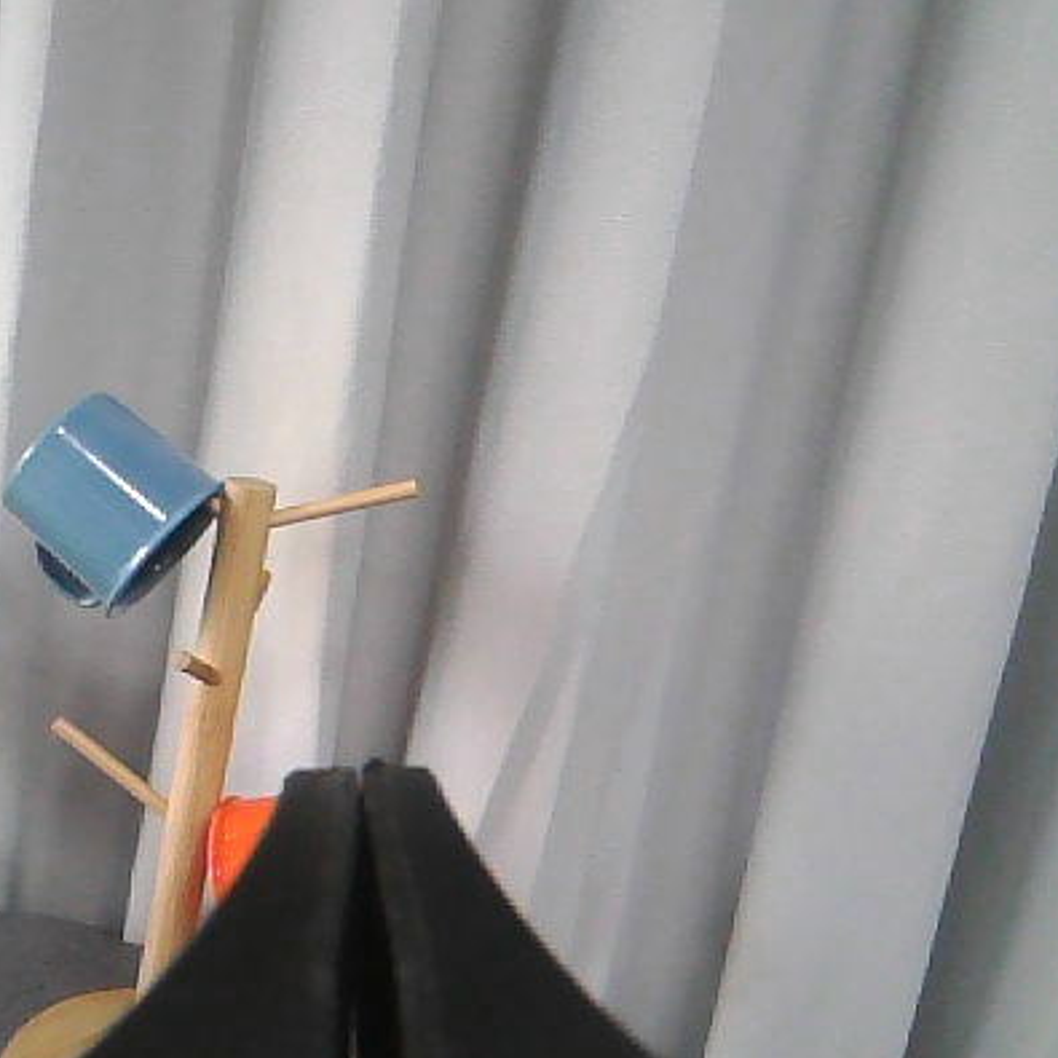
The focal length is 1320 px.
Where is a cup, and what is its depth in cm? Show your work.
Pixel: (111, 502)
Opposite edges: (30, 447), (172, 561)
Size in pixels = sqrt((172 - 30)**2 + (561 - 447)**2) = 182 px
Physical size ~ 7.4 cm
Depth = focal length * physical size / size in pixels = 1320 * 7.4 / 182 = 53.7 cm
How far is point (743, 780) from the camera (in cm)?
67.3
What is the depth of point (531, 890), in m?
0.675
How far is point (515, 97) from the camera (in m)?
0.621
